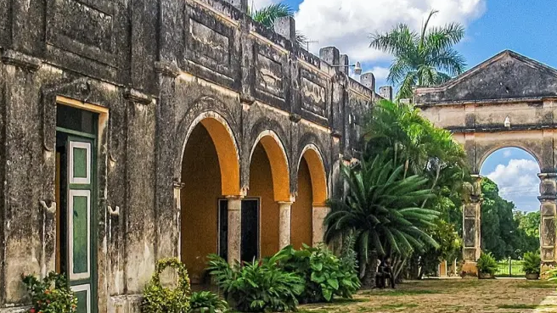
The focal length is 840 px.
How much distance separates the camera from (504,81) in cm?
2450

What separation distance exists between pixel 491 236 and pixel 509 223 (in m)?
2.01

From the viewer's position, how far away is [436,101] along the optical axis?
985 inches

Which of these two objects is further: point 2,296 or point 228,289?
point 228,289

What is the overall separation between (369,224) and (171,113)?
7493mm

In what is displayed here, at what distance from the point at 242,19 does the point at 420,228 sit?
6.81 metres

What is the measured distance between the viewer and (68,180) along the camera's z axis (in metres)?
9.59

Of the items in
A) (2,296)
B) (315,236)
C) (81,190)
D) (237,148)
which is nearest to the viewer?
(2,296)

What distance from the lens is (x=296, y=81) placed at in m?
16.2

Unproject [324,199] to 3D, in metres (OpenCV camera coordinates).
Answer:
(0.99, 0.93, 17.94)

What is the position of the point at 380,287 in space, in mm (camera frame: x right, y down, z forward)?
(2324, 2971, 18870)

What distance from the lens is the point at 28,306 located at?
8552 mm

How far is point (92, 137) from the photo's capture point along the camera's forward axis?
10.0 meters

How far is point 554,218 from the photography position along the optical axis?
2319 cm

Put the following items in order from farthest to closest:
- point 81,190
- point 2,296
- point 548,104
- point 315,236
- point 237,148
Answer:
point 548,104, point 315,236, point 237,148, point 81,190, point 2,296

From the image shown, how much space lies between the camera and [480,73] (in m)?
24.9

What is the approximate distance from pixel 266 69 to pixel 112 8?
195 inches

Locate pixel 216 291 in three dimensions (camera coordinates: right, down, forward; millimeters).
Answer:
(-1102, 2419, 14998)

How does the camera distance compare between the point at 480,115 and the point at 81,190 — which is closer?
the point at 81,190

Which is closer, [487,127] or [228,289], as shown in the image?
[228,289]

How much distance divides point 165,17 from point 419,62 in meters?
20.3

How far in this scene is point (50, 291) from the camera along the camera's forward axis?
336 inches

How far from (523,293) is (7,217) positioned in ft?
41.7
